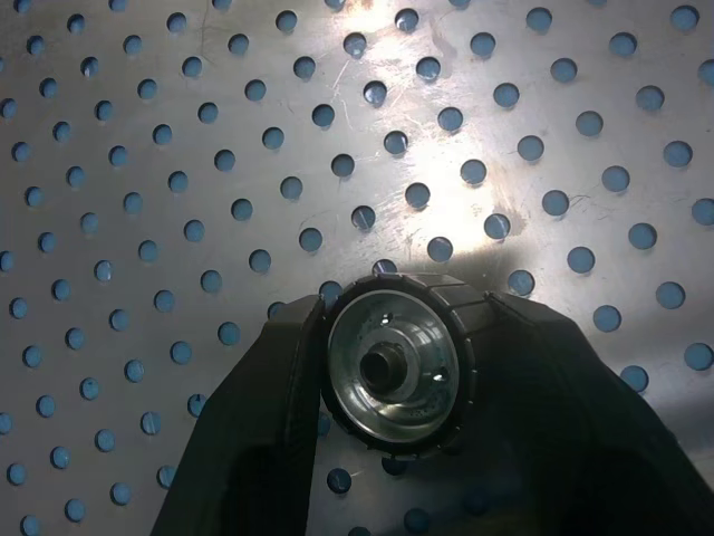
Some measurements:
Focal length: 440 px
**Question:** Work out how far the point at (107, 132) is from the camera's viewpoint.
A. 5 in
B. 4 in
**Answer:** A. 5 in

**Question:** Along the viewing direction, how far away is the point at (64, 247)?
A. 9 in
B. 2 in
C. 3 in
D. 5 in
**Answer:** D. 5 in

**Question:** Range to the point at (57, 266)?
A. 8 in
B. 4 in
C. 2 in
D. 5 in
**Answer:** D. 5 in

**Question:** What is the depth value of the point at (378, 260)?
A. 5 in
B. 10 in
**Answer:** A. 5 in

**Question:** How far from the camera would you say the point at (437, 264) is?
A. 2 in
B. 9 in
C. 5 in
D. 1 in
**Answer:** C. 5 in

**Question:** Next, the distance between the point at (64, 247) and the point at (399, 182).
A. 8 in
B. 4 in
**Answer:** B. 4 in

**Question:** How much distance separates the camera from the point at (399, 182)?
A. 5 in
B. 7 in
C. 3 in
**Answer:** A. 5 in

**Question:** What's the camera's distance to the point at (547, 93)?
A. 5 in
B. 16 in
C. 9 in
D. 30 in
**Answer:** A. 5 in

